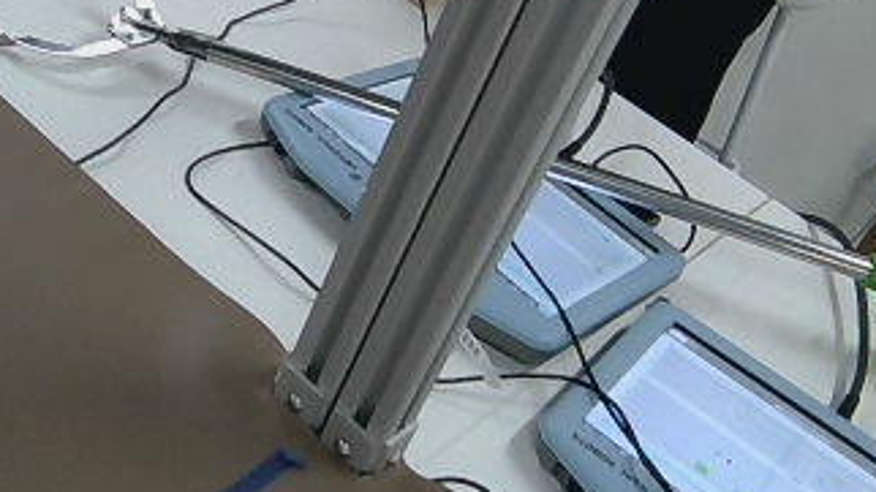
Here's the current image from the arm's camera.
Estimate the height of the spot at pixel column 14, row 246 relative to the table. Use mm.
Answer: Around 0 mm
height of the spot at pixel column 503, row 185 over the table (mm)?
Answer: Around 179 mm
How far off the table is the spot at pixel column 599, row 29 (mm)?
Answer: Around 255 mm
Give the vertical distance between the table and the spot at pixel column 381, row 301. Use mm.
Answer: Around 92 mm
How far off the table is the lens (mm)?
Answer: Around 443 mm
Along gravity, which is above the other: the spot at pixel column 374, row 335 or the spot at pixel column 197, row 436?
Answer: The spot at pixel column 374, row 335
